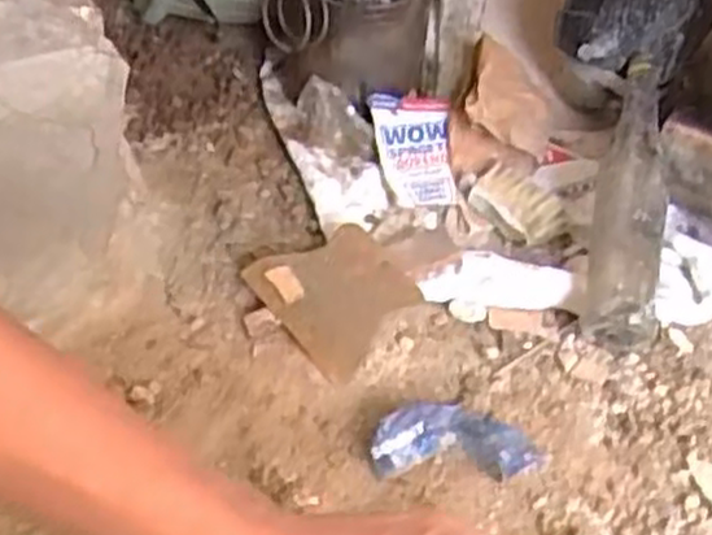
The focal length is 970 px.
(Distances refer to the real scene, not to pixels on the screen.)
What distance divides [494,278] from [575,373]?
0.350ft

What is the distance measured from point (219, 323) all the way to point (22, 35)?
0.275 meters

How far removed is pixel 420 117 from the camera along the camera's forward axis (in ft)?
3.071

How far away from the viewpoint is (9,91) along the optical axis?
0.592 meters

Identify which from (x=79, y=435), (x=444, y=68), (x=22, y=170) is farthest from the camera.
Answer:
(x=444, y=68)

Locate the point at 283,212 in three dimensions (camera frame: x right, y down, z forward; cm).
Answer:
(-6.6, -5.1, 90.0)

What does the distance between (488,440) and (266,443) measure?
0.161 metres

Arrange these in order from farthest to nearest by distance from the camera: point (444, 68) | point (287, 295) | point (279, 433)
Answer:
point (444, 68) > point (287, 295) > point (279, 433)

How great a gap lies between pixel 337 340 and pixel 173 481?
397 mm

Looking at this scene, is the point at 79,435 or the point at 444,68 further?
the point at 444,68

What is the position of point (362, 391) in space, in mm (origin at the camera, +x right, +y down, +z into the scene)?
(5, 95, 745)

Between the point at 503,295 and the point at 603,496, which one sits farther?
the point at 503,295

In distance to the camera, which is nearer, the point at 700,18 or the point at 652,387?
the point at 652,387

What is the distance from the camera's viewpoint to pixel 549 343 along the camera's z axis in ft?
2.557

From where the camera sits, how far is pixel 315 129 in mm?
933

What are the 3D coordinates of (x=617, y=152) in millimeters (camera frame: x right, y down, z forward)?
(223, -98, 819)

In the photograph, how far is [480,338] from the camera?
781 mm

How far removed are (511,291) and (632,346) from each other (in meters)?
0.107

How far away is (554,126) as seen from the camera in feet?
3.062

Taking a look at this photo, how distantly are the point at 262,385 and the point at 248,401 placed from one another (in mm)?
16

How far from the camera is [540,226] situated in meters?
0.843

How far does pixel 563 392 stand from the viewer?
2.444 feet

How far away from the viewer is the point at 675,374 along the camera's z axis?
2.482 feet
